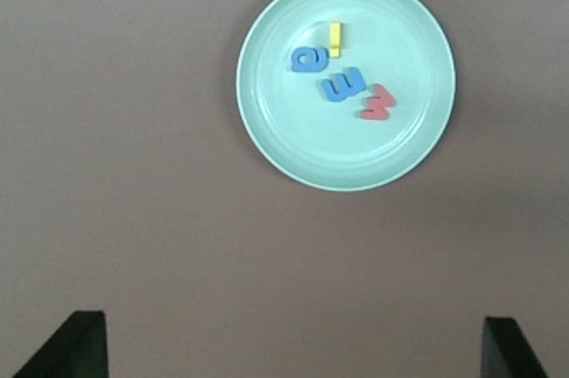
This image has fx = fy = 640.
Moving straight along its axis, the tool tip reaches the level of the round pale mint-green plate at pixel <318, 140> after 44.5 cm.
